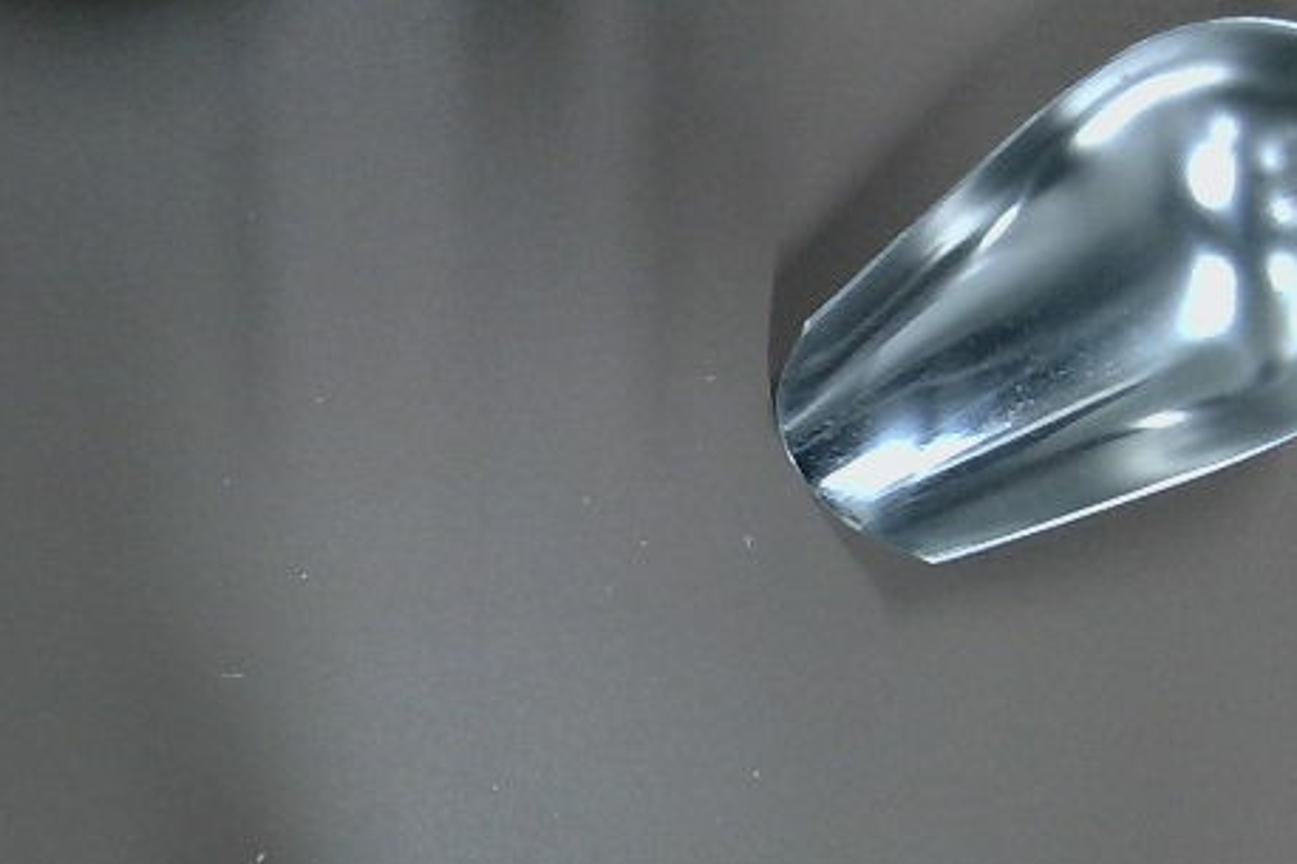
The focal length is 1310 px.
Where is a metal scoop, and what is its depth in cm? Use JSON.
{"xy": [1148, 296], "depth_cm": 31.7}
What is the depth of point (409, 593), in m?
0.341
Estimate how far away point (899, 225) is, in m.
0.333
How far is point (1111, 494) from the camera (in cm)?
32.3
